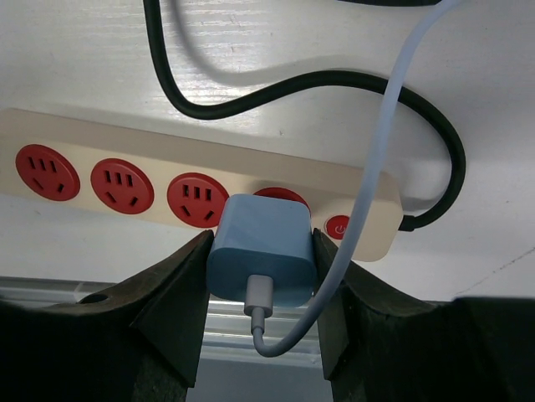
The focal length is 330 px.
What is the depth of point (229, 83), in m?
0.175
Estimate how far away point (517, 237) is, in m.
0.206
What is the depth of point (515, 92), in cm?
15.9
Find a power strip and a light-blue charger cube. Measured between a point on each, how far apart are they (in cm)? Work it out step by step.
Power strip: pixel (151, 176), depth ≈ 18.2 cm
Light-blue charger cube: pixel (264, 234), depth ≈ 13.1 cm
Gap in the image plane ≈ 6.9 cm
Depth gap = 18.2 - 13.1 = 5.1 cm
Distance = √(gap in the image plane² + depth gap²) = √(6.9² + 5.1²) = 8.6 cm
